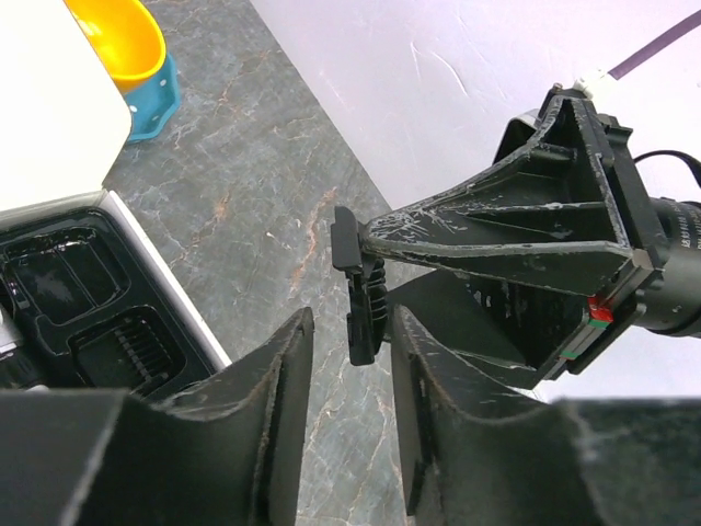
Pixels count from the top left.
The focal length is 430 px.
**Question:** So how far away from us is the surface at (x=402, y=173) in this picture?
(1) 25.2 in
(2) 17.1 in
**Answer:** 1

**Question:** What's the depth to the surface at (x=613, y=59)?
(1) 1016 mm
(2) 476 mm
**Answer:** 2

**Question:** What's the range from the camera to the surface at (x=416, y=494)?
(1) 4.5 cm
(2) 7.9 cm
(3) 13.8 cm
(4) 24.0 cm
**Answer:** 2

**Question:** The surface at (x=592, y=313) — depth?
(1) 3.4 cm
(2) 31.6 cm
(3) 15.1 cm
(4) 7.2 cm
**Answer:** 3

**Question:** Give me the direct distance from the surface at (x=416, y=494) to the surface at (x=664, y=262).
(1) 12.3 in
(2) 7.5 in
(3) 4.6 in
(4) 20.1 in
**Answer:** 3

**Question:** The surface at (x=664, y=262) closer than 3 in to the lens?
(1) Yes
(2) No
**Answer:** 2

